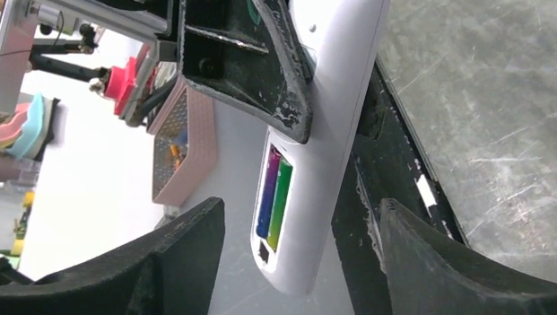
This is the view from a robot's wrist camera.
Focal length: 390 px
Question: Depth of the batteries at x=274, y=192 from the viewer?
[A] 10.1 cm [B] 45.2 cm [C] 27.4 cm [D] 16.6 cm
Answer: D

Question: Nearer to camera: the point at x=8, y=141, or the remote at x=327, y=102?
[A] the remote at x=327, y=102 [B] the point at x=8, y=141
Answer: A

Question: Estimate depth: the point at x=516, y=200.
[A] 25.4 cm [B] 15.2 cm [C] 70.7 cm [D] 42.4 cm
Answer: A

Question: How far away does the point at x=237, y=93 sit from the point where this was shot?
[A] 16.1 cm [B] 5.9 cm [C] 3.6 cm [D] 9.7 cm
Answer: A

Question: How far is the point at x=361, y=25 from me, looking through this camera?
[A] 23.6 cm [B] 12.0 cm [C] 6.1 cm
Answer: B

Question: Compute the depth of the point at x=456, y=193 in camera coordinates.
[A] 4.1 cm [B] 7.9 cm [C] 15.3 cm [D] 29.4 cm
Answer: D

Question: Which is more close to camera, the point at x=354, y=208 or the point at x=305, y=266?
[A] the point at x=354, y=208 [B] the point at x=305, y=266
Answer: B

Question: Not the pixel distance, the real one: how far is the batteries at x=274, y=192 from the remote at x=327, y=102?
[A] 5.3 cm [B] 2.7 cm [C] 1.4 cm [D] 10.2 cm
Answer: A

